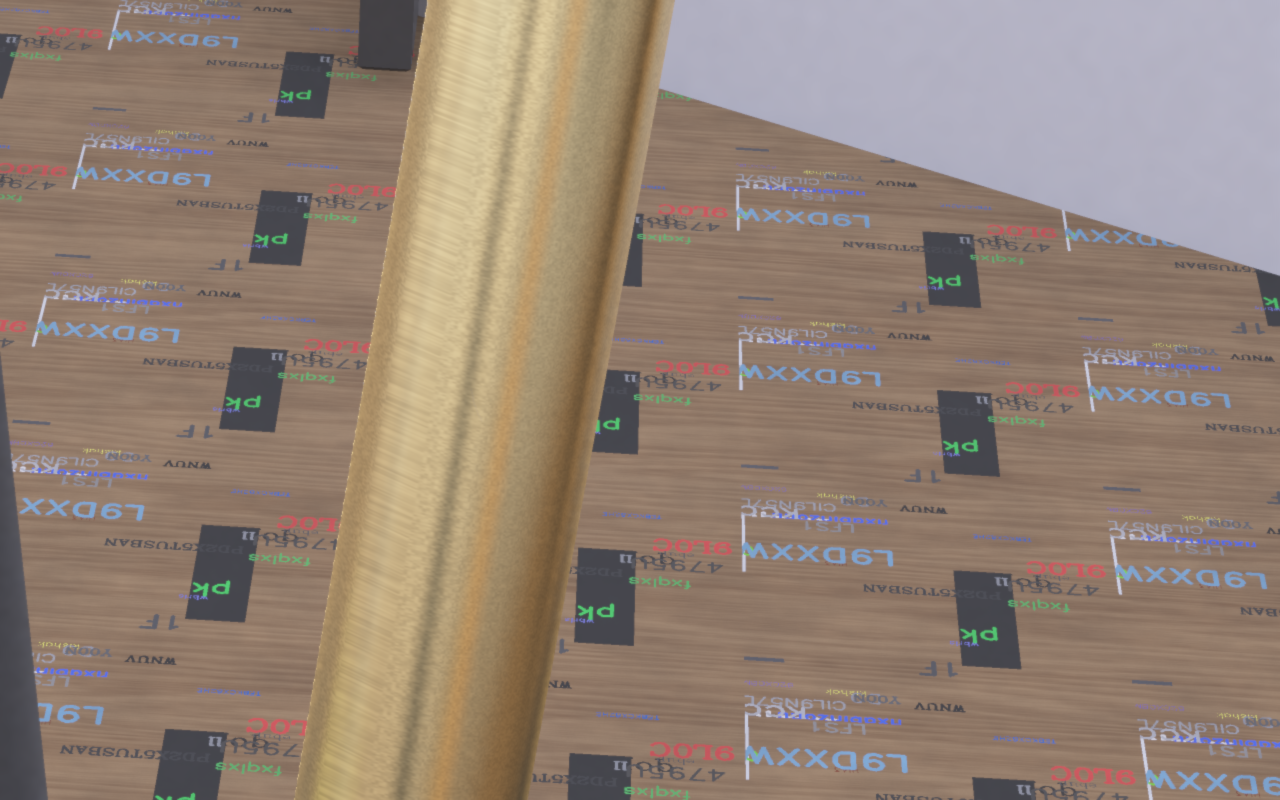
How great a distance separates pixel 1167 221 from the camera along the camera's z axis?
11.570ft

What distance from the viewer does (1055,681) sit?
2988 millimetres

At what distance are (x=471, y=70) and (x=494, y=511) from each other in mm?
86

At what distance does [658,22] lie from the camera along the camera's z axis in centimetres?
89.3

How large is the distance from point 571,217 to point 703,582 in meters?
2.177

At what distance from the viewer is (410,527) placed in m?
0.914

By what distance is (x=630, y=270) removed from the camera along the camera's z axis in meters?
3.438

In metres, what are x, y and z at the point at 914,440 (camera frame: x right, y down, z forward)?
(0.185, 0.027, 3.246)

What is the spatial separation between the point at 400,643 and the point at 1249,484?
2.346 m

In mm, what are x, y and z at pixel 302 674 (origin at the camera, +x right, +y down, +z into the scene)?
(-206, 167, 2939)

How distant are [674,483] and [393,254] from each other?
2.267 metres

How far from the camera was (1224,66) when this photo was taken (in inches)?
135.87

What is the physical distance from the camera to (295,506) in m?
3.116

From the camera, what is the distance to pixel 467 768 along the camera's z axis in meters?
0.930

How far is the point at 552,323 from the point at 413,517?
47 millimetres

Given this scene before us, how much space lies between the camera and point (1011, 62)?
139.36 inches

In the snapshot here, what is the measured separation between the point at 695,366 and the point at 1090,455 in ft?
0.924

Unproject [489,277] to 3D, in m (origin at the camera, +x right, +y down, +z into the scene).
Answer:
(-0.028, -0.023, 0.896)
